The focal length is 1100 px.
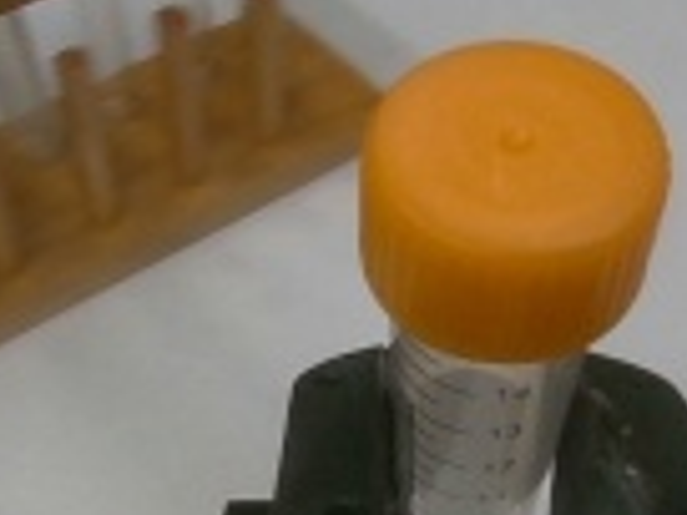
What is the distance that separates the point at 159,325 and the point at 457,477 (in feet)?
0.78

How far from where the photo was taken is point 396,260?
0.06 m

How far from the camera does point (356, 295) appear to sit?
12.90 inches

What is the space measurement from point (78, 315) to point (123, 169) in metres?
0.05

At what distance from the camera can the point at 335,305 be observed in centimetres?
32.5

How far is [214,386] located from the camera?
0.998ft

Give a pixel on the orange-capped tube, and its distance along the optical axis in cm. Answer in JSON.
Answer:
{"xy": [512, 209], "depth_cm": 5.7}

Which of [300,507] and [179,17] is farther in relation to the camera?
[179,17]

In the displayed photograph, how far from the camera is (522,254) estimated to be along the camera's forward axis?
2.22 inches

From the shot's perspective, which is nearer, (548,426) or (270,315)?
(548,426)

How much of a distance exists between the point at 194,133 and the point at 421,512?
0.795 feet

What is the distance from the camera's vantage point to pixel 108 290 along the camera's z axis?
32.7 cm

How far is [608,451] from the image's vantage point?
83mm

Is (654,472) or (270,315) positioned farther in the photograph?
(270,315)

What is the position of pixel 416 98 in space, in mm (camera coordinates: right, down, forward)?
(4, -9, 62)

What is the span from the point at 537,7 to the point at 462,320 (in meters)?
0.39

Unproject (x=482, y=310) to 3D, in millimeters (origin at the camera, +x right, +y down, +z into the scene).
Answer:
(7, 3, 59)

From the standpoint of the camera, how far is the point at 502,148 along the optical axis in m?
0.06
